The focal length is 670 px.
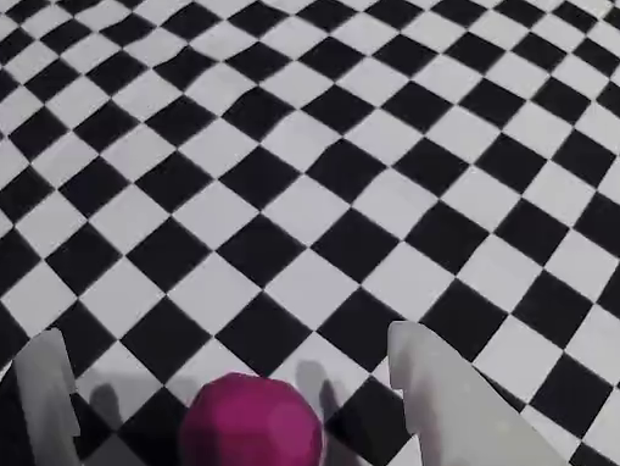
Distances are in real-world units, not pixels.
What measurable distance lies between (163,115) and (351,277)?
94 mm

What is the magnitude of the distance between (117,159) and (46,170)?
2.8cm

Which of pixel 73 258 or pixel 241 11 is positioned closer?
pixel 73 258

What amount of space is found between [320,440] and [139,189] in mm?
109

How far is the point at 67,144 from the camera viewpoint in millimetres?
229

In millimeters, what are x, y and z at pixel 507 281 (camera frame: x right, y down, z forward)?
(59, 15, 194)

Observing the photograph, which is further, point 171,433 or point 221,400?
point 171,433

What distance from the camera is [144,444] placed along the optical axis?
168 mm

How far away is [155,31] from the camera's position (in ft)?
0.866

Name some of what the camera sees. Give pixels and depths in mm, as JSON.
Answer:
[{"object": "pink ball", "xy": [251, 439], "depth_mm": 140}]

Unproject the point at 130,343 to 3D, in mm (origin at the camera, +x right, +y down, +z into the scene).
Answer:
(-52, 32, 185)

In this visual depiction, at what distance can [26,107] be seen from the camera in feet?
0.792

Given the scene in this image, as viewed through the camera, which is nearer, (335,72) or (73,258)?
(73,258)

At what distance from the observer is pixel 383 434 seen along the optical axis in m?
0.169

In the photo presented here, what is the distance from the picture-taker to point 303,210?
0.210m

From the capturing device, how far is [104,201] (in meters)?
0.214

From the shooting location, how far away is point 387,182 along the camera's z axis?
21.6cm
